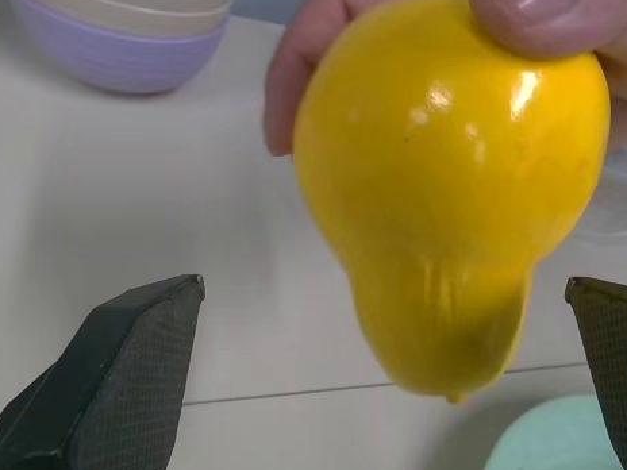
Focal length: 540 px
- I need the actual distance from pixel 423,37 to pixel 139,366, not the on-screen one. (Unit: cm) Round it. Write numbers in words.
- seven centimetres
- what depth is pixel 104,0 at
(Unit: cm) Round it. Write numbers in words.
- thirty-one centimetres
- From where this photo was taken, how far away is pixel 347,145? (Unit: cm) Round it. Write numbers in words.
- nine centimetres
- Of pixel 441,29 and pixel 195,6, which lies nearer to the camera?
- pixel 441,29
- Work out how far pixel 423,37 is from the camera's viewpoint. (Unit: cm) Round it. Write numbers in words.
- nine centimetres
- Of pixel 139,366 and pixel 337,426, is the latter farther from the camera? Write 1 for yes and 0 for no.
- 1
